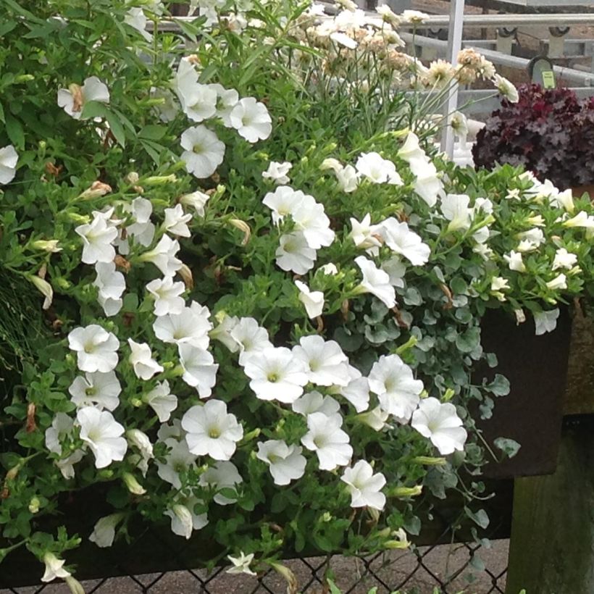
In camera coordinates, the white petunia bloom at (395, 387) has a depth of 1.64 m.
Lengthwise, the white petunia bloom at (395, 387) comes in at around 0.07 m.
